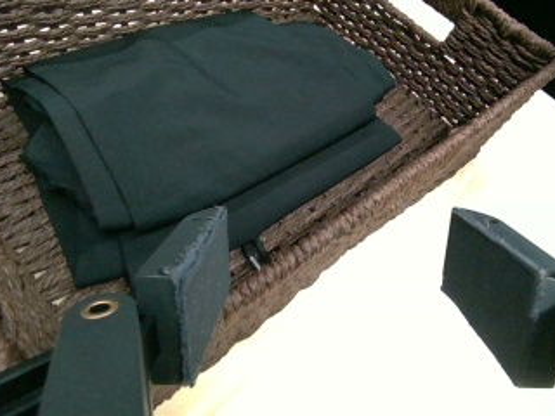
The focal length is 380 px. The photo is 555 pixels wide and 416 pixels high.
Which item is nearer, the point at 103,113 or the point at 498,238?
the point at 498,238

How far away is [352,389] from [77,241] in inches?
7.96

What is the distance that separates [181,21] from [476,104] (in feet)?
0.922

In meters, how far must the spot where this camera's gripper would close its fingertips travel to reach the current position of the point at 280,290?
0.092

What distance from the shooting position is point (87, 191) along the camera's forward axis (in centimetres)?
21.4

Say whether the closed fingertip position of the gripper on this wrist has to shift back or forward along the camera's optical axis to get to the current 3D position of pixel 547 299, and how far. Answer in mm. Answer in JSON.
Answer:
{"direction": "back", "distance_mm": 48}

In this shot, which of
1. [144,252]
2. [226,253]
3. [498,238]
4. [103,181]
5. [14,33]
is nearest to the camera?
[498,238]

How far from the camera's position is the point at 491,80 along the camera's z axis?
316mm

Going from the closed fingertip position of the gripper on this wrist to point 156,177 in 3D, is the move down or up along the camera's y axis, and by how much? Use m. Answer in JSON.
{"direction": "up", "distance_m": 0.026}

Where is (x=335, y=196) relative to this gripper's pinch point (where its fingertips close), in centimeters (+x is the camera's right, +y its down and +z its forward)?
(3.1, -1.7, 20.2)

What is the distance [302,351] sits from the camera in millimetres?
253

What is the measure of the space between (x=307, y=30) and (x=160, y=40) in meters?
0.130

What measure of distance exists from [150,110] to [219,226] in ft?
0.616

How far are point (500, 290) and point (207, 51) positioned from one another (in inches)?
11.84

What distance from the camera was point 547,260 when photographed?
0.220 ft

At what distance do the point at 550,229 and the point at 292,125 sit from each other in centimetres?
26.8

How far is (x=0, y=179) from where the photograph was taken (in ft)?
0.897

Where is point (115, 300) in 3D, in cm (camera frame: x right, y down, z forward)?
(-2.9, 1.7, 6.9)

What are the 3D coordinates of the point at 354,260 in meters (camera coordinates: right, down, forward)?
(0.061, 0.042, 0.293)

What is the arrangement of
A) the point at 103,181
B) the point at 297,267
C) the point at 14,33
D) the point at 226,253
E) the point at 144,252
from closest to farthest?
1. the point at 226,253
2. the point at 297,267
3. the point at 103,181
4. the point at 144,252
5. the point at 14,33

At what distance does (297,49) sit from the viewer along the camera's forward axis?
0.328 m

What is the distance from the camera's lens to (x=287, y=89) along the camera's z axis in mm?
305

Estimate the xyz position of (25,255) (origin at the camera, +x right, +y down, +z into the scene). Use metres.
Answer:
(-0.160, 0.030, 0.250)

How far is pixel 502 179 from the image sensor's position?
0.361 metres

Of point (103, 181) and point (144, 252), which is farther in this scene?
point (144, 252)

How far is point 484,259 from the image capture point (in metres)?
0.080

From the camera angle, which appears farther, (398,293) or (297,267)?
(398,293)
